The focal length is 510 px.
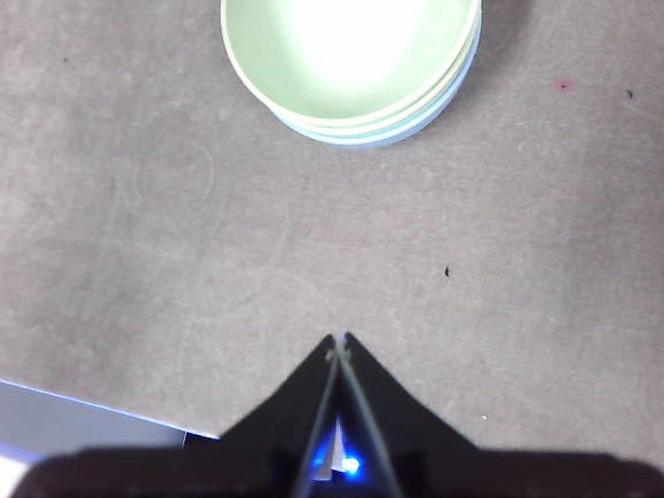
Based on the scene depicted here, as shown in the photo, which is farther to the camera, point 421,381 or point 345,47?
point 345,47

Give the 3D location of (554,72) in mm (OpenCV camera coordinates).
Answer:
(137, -109, 317)

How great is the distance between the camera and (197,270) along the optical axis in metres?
0.363

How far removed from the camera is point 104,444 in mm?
377

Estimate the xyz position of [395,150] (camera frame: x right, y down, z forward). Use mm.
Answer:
(42, -65, 337)

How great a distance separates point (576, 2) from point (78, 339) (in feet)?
1.329

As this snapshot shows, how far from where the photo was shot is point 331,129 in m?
0.274

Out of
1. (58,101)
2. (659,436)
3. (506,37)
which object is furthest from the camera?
(58,101)

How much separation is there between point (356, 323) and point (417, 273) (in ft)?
0.164

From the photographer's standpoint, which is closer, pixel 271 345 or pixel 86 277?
pixel 271 345

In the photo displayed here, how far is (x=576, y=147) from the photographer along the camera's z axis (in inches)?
12.09

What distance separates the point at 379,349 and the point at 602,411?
0.419ft

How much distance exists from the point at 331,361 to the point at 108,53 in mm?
391

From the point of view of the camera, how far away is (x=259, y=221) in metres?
0.356

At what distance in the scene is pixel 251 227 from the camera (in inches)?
14.06

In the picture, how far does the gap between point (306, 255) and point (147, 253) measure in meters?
0.120

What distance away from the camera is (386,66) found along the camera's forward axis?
346mm

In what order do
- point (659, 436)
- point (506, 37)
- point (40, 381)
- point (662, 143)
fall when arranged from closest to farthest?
point (659, 436) → point (662, 143) → point (506, 37) → point (40, 381)

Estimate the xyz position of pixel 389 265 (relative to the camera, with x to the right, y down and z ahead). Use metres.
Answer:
(0.037, 0.010, 0.327)

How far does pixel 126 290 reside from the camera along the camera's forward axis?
37.5 cm

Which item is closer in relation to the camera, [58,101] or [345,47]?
[345,47]

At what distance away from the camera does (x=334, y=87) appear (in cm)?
35.3

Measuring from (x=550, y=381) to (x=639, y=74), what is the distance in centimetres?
18.8
